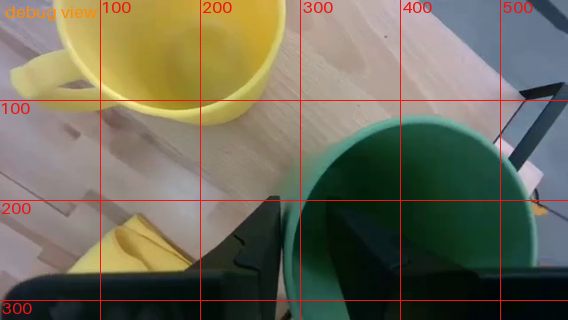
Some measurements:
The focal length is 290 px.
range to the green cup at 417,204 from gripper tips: 0.077 meters
